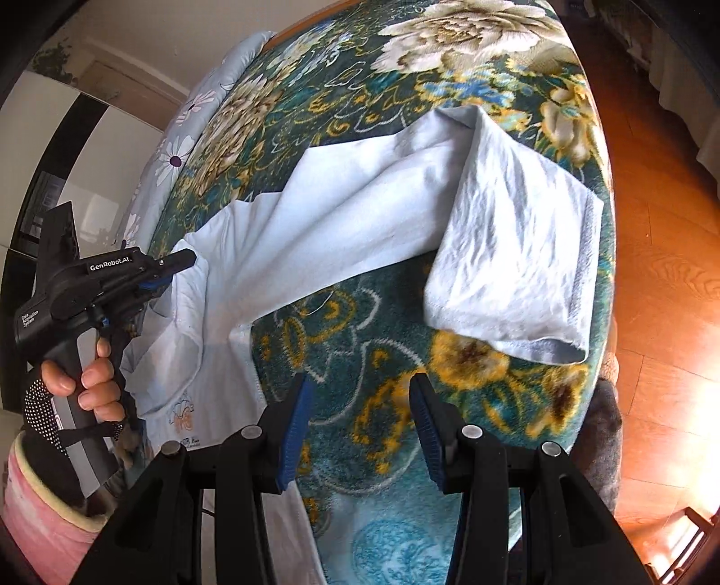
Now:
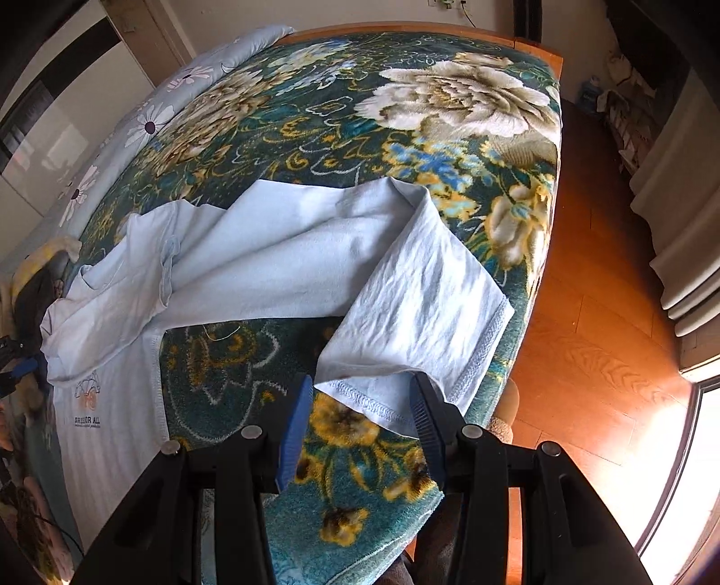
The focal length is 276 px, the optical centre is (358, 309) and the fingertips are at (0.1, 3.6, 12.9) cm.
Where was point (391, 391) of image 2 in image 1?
[509, 312]
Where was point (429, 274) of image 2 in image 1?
[512, 178]
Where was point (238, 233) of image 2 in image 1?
[304, 204]
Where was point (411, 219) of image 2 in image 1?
[474, 136]
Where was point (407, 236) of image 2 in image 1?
[477, 149]
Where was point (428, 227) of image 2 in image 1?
[494, 135]
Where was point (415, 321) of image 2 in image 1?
[514, 229]
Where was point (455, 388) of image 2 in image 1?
[575, 296]
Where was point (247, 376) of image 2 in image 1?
[352, 341]
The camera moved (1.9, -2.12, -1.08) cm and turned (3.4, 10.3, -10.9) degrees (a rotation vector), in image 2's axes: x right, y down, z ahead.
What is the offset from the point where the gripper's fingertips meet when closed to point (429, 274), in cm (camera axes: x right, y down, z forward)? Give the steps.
Same point in image 1: (512, 178)
Lens distortion: too large to triangulate
Estimated depth ~ 14.9 cm
Right of the camera = (x - centre x) * depth / focal length = (429 - 358) * 14.9 / 276 = 3.8 cm
Down from the camera = (y - centre y) * depth / focal length = (274 - 309) * 14.9 / 276 = -1.9 cm
Offset = (right, down, depth) - fingertips = (3.8, -1.9, 14.9) - (0.1, 3.6, 12.9) = (3.7, -5.5, 2.0) cm
Is that point where the fingertips would close? no
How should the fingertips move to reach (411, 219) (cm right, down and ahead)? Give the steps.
Same point in image 1: (474, 136)
Lens distortion: too large to triangulate
Estimated depth ~ 16.0 cm
Right of the camera ~ 3.2 cm
Down from the camera ~ -5.4 cm
Offset = (right, down, depth) - fingertips = (3.2, -5.4, 16.0) - (0.1, 3.6, 12.9) = (3.1, -9.0, 3.1) cm
Is that point where the fingertips would close? no
